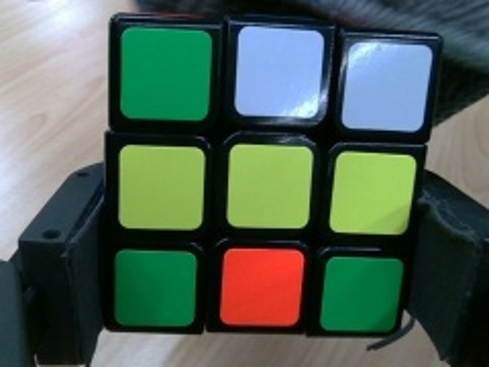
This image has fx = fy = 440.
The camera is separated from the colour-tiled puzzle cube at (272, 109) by 80mm.
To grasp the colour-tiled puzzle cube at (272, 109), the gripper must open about 58mm.
